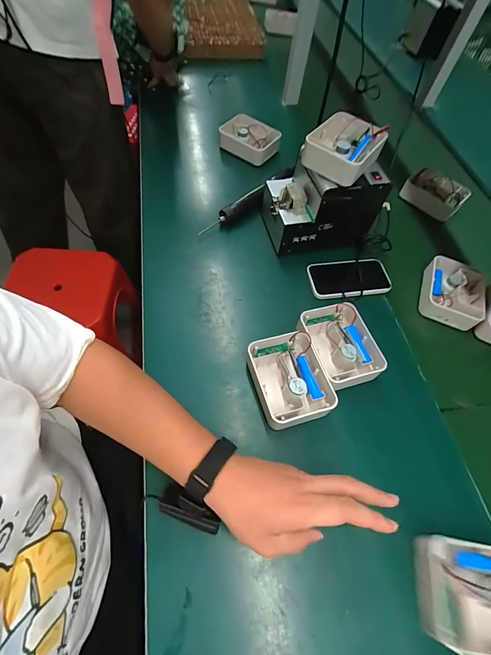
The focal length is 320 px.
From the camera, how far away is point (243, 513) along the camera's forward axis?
1.039ft

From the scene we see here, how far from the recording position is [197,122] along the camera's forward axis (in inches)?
34.14

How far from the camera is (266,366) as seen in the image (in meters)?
0.502

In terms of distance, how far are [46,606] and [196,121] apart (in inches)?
39.28

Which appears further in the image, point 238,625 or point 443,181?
point 443,181

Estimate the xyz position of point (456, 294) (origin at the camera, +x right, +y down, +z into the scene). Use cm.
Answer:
(38.0, -5.9, 57.7)

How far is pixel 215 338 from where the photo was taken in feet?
1.724

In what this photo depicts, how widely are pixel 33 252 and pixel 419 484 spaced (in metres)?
1.082

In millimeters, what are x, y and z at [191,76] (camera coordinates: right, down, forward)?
(-162, -751, 959)

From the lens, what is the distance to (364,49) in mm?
960

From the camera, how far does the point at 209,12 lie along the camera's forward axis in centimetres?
88.5

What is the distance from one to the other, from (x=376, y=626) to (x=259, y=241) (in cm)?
59.2

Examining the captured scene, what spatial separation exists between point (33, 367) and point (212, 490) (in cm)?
21.7

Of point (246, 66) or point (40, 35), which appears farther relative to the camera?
point (246, 66)

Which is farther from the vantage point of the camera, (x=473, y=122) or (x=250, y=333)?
(x=473, y=122)

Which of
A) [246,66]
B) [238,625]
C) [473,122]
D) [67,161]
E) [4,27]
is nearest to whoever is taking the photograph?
[238,625]

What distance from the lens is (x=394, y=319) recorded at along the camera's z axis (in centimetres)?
56.3

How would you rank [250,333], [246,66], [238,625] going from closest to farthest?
[238,625] < [250,333] < [246,66]

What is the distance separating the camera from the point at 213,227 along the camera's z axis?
2.139ft

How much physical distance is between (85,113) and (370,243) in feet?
2.357

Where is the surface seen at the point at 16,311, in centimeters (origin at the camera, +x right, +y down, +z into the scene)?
(-22.1, -1.5, 30.9)

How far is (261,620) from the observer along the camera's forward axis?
1.163ft

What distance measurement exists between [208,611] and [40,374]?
316 millimetres
